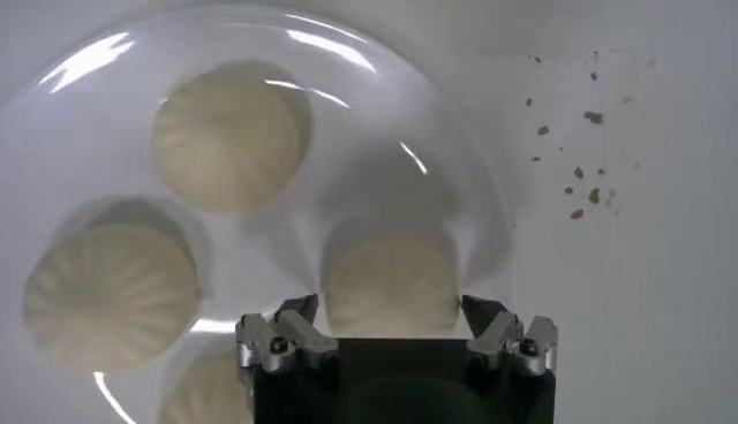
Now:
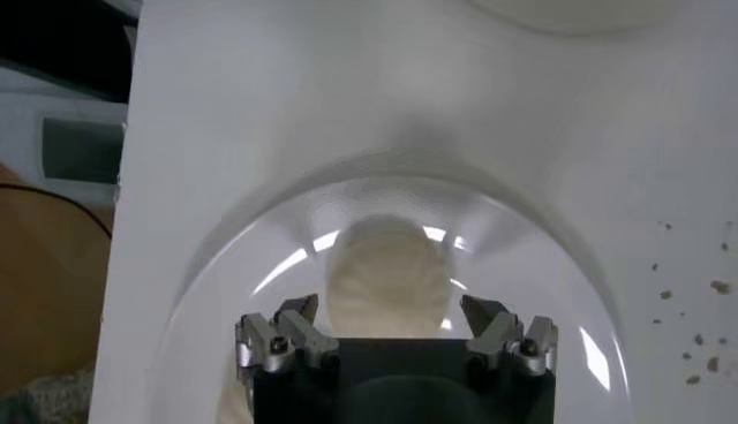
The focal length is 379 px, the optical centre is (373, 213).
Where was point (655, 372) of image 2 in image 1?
[541, 211]
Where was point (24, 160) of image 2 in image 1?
out of view
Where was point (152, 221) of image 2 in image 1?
out of view
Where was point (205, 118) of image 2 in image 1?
out of view
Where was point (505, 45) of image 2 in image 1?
out of view
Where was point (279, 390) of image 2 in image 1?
on the gripper
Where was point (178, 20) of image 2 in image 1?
out of view
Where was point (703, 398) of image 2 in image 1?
[589, 230]
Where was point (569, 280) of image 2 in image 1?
[439, 120]
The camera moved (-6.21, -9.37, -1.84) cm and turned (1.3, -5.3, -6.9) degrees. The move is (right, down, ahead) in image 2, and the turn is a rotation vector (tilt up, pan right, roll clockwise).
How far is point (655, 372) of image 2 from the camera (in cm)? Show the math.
In image 1: (541, 211)
Lens distortion: small
Without the rotation = (541, 211) rotated by (-1.3, 5.3, 6.9) degrees = (583, 243)
Disparity in y = 243 - 372 = -129 px
Pixels from centre = 243 - 213 = 30 px
Depth = (focal length * move down - pixels from centre * move ahead) / disparity = (379 * (-9.37) - 30 * (-1.84)) / (-129) = (-3551.23 - (-55.2)) / (-129) = -3496.03 / (-129) = 27.1 cm
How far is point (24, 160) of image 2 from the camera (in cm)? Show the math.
In image 1: out of view, so can't triangulate
Depth by eye: about 75.5 cm
